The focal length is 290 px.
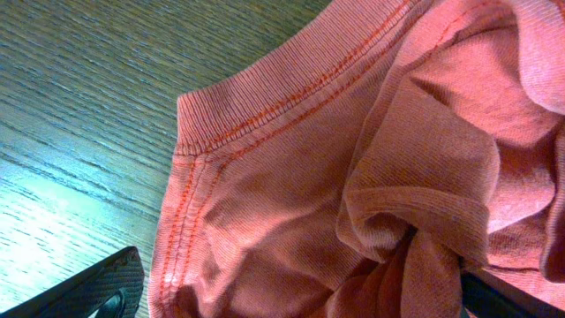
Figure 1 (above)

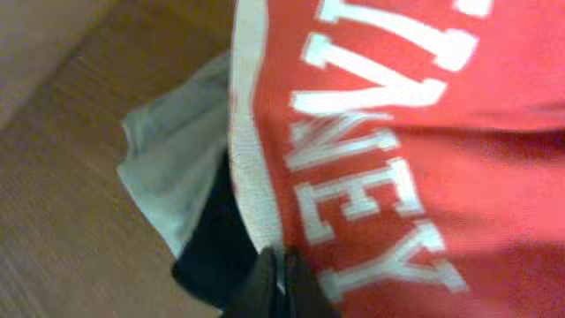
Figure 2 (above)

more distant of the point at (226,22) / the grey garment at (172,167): the point at (226,22)
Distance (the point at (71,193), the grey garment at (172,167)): 88 millimetres
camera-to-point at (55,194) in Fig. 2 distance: 197 millimetres
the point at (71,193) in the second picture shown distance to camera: 195 millimetres
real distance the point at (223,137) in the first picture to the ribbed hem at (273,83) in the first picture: 26 millimetres
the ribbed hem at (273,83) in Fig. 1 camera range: 100 millimetres
